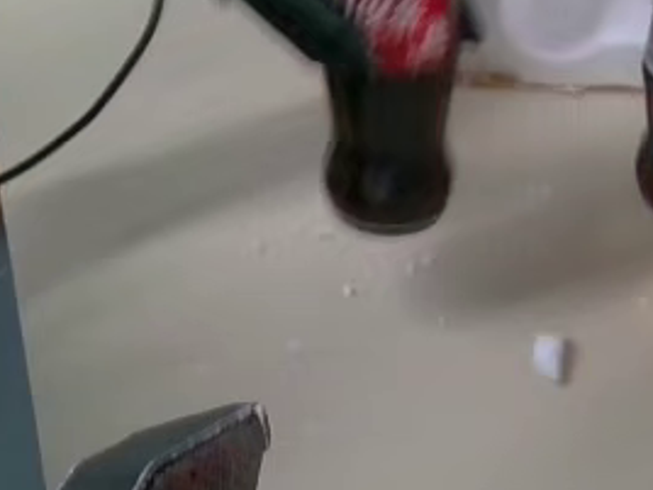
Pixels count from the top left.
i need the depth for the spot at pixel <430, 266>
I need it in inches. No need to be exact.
19 inches.
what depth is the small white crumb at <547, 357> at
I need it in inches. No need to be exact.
16 inches.
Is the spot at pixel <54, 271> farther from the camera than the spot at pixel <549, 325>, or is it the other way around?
The spot at pixel <54, 271>.
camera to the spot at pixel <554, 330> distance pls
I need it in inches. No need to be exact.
17 inches.
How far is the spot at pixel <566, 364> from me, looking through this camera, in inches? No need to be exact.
16 inches.
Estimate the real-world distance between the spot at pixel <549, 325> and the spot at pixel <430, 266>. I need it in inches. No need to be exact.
3 inches.
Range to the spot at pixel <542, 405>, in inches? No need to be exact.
16 inches.
